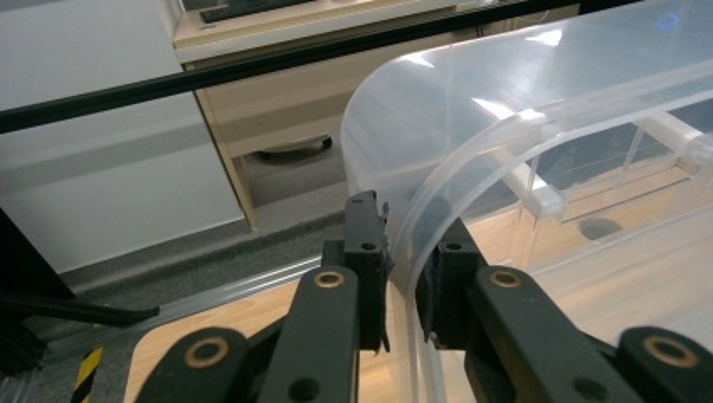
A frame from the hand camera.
1. I'm wondering how far the spot at (31,328) is from the spot at (157,36). Use m. Roughly is fine. Reply in plain English.
In the real scene, the spot at (157,36) and the spot at (31,328) are separated by 1.1 m, point to point.
2. The spot at (283,271) is how far from the camera (m)? Roughly is fine. Reply in plain English.
The estimated depth of the spot at (283,271) from the camera is 1.3 m.
3. Which lies at the greater depth: the spot at (157,36) or the spot at (199,143)? Reply in plain English.
When the spot at (157,36) and the spot at (199,143) are compared by camera distance, the farther is the spot at (199,143).
4. Estimate how far the spot at (219,188) lies from the spot at (66,180) in the physical scene. Use m. Roughly is fine. Reply in plain English.
distance from the spot at (66,180) to the spot at (219,188) is roughly 0.5 m
